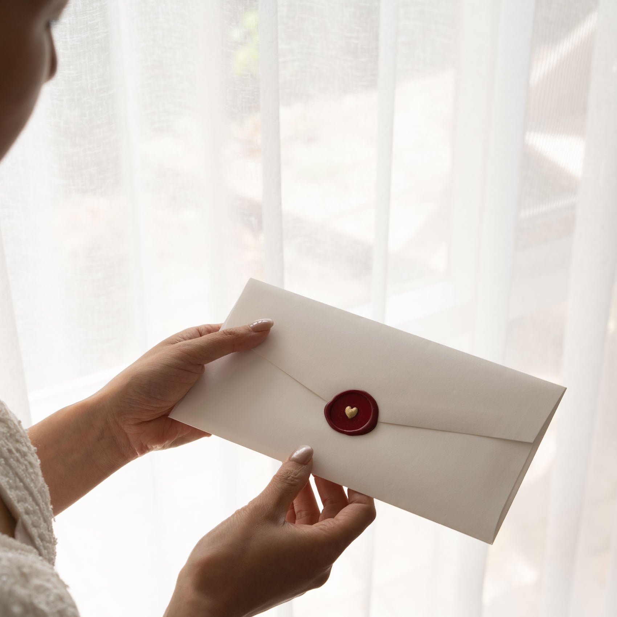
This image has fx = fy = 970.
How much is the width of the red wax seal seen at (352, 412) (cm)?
About 3 cm, judging by the image.
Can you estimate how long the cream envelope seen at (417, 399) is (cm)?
It comes to about 20 cm.
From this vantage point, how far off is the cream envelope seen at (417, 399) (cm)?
About 58 cm.
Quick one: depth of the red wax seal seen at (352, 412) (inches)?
It's 23 in away.
